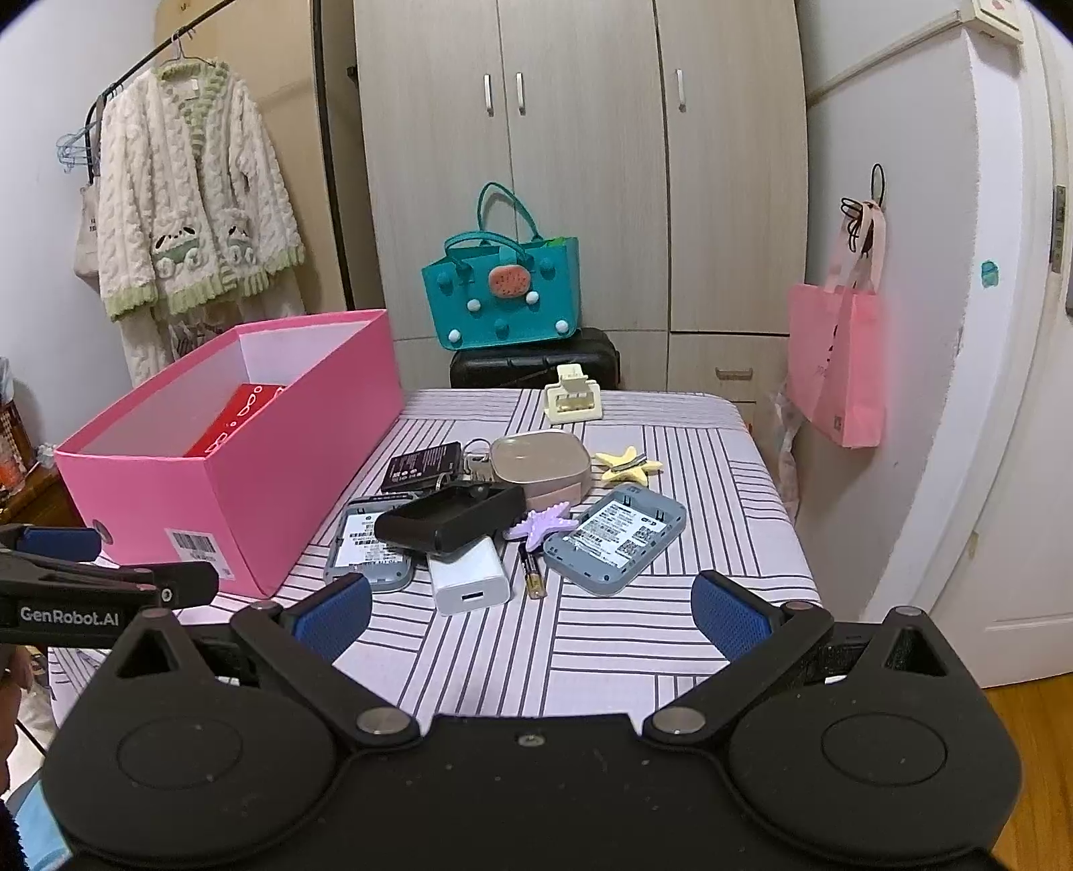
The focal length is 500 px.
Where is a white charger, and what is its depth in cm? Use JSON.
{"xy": [465, 575], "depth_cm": 27.7}
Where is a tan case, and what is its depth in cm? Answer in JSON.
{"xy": [540, 461], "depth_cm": 37.0}
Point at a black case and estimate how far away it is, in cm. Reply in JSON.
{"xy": [449, 516], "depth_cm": 31.4}
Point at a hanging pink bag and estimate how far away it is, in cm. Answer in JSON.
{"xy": [835, 362], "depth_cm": 75.3}
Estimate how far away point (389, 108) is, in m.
0.93
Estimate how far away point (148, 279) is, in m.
0.79
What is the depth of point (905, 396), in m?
0.62
